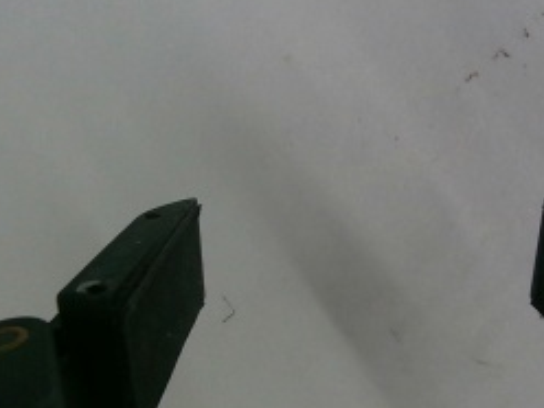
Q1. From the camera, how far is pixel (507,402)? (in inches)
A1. Approximately 5.5in.

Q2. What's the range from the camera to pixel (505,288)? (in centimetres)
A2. Approximately 13.9cm.

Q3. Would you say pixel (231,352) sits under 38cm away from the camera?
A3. Yes.

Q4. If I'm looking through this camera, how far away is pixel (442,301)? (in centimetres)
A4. Approximately 14.3cm.

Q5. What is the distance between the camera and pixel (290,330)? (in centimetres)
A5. Approximately 15.2cm.

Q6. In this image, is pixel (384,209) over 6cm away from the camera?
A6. Yes.

